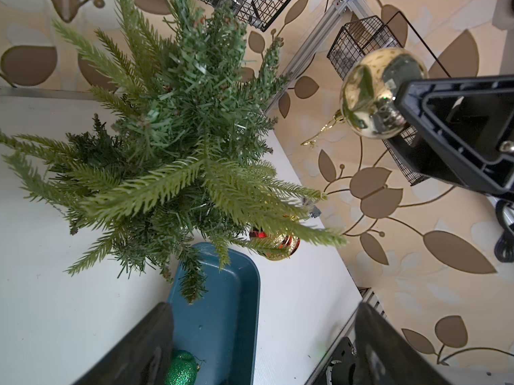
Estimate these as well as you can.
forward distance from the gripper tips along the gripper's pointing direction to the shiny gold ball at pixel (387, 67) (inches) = 4.4
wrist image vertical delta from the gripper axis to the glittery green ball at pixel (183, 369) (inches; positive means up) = -11.0
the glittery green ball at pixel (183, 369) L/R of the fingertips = left
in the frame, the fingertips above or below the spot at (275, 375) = above
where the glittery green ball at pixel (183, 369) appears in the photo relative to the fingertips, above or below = below
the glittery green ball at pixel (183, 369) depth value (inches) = 12.8
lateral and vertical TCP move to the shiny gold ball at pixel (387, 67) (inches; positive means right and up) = (+3.4, +3.4)
